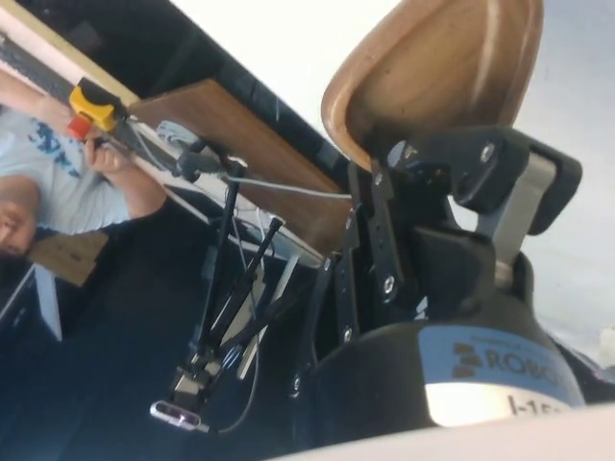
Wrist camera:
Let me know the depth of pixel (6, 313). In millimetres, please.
3779 millimetres.
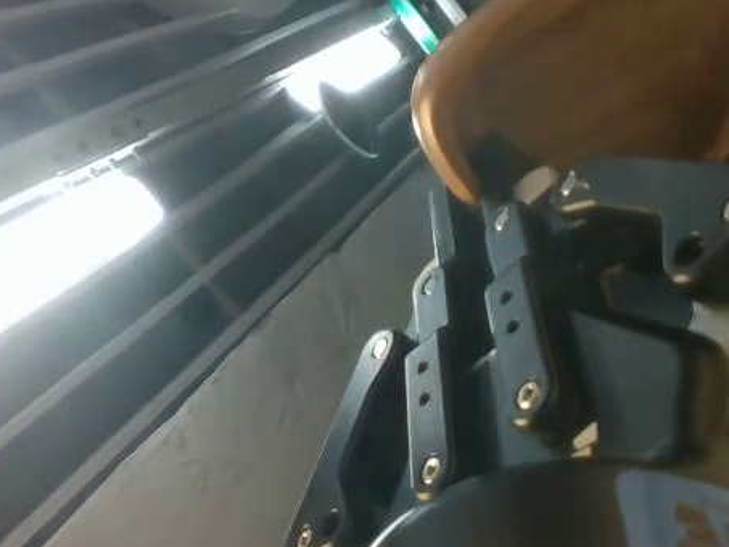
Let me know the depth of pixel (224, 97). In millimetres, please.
2893 millimetres.
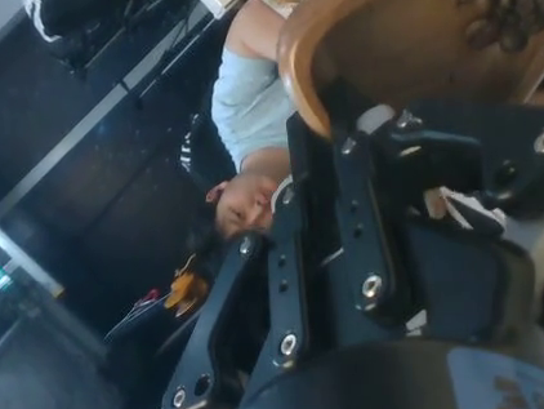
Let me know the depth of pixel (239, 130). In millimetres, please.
1808 millimetres.
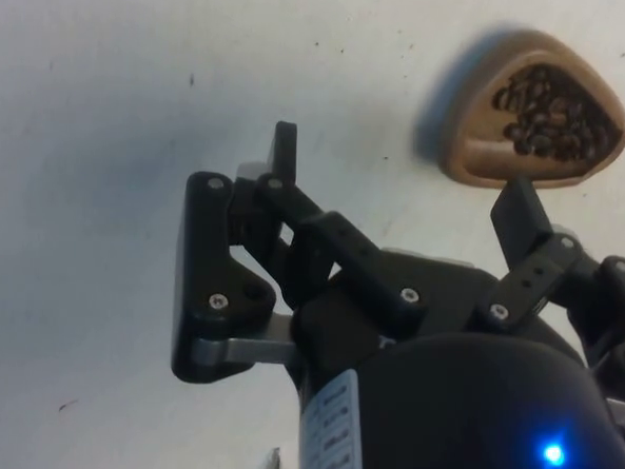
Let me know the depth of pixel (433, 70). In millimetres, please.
300 millimetres.
